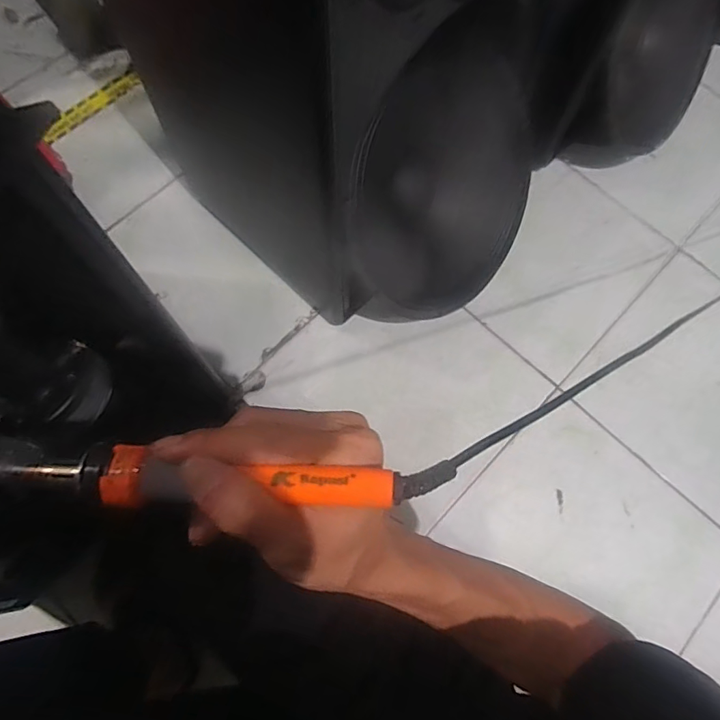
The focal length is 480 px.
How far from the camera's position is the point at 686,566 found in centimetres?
71.6

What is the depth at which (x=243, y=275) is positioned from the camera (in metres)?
0.905

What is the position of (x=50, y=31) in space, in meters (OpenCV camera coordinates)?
(-0.654, -0.685, 1.096)

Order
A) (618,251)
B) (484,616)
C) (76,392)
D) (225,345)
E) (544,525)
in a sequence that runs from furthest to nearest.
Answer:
(618,251) > (225,345) > (544,525) > (76,392) > (484,616)

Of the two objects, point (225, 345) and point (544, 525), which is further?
point (225, 345)

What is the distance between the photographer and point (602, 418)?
2.673 ft

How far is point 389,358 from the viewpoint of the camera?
851 mm

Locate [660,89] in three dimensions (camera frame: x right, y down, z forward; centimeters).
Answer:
(57.7, -50.8, 95.5)

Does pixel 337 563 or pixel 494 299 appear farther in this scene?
pixel 494 299

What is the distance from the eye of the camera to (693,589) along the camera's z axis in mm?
704

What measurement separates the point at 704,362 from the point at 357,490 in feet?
2.906

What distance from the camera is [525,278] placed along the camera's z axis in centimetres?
90.3

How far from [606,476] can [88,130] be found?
1.160 m

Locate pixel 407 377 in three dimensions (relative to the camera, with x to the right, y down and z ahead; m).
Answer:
(0.084, 0.037, 0.840)

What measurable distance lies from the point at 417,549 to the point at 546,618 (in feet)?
0.362

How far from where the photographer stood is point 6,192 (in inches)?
13.09

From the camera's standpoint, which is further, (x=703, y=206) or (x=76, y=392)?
(x=703, y=206)

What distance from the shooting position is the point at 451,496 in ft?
2.441

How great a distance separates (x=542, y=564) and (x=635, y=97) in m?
0.892

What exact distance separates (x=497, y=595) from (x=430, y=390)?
0.556 metres

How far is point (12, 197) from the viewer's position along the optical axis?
1.109 ft

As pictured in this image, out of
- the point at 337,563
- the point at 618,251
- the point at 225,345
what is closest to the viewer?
the point at 337,563

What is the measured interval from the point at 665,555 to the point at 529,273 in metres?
0.533
